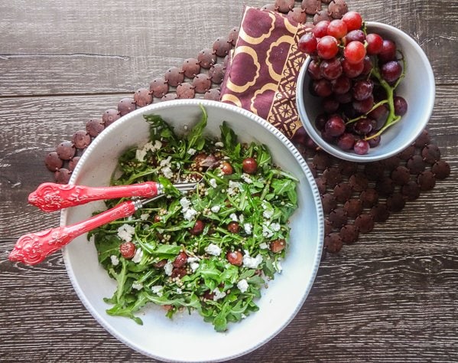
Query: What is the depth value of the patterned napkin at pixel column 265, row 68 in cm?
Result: 88.3 centimeters
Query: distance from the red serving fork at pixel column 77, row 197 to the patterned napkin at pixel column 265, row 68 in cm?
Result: 25.7 centimeters
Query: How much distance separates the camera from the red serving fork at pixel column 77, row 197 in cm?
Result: 81.8 centimeters
